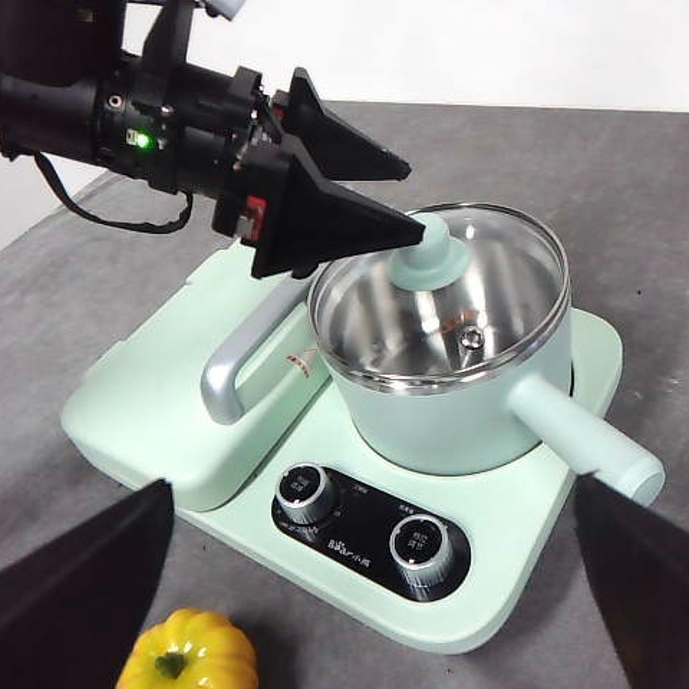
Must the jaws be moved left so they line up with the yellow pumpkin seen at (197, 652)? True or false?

True.

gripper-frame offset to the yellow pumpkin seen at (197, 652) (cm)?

Left 9.9 centimetres, then down 22.0 centimetres, then forward 17.2 centimetres.

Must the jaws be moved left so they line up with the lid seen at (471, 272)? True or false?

False.

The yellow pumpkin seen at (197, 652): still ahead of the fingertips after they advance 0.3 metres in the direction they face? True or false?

False.

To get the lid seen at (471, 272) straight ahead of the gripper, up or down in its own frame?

Down.

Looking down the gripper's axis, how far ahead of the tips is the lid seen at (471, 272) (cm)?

26.3 centimetres.

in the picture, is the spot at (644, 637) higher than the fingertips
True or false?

False.

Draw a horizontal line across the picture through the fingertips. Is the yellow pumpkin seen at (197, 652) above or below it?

Below.

